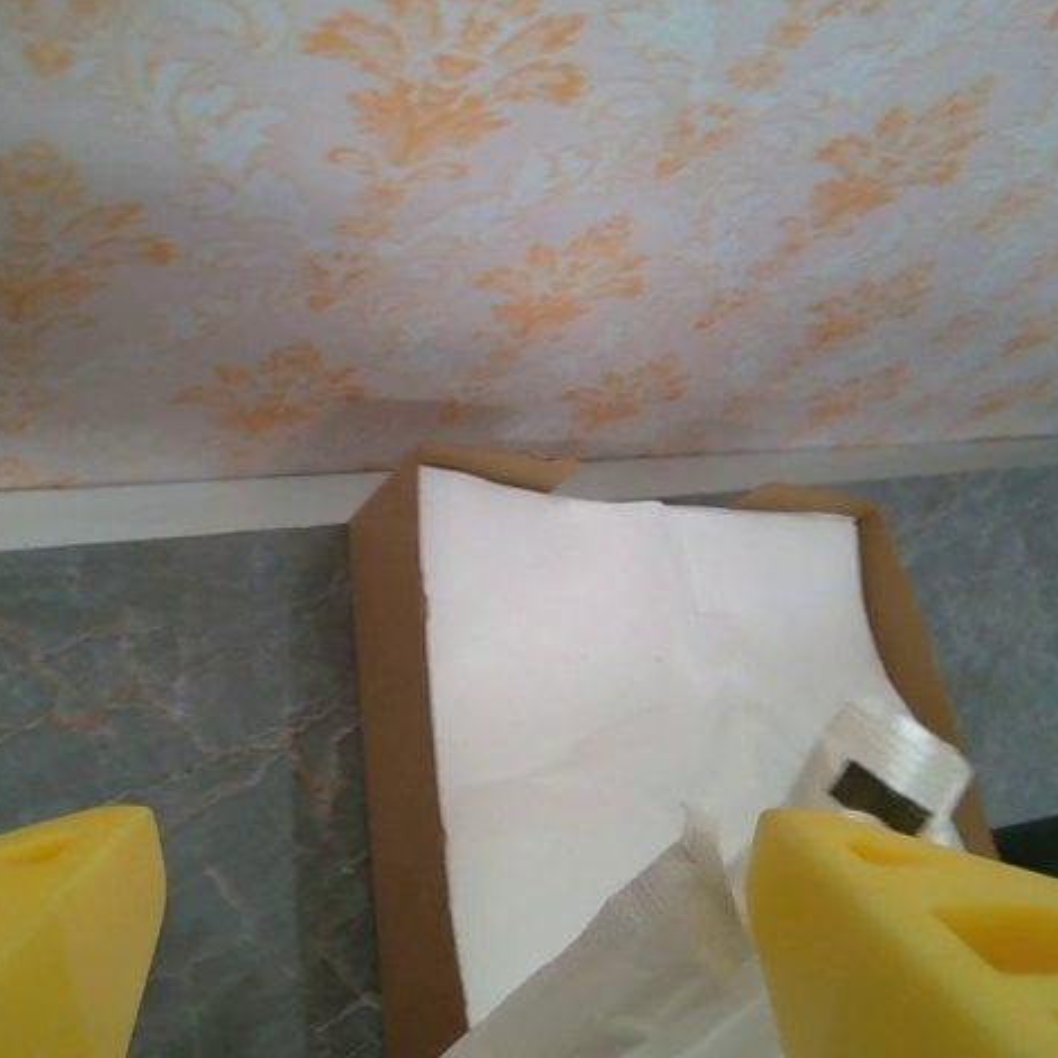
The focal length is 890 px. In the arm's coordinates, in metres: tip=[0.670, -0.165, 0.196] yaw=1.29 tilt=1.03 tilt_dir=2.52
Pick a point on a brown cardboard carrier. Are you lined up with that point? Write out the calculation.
Brown cardboard carrier: at (421, 984)
Where the gripper would land if it went straight down: (140, 932)
Gap right in the picture ~ 0.067 m
Gap up in the picture ~ -0.012 m
Picture right, in the arm's axes = (cos(yaw), sin(yaw)) = (cos(1.29), sin(1.29)) = (0.277, 0.961)
Picture up, in the arm's axes = (-sin(yaw), cos(yaw)) = (-0.961, 0.277)
Move = gap right * picture right + gap up * picture up = 0.067 * (0.277, 0.961) + (-0.012) * (-0.961, 0.277) = (0.030, 0.061) m
Target = tip + move = (0.670, -0.165) + (0.030, 0.061) = (0.700, -0.104) m
Length of the move = sqrt(0.030**2 + 0.061**2) = 0.068 m
Lined up (within 0.02 m)? 0.068 >= 0.02, so no
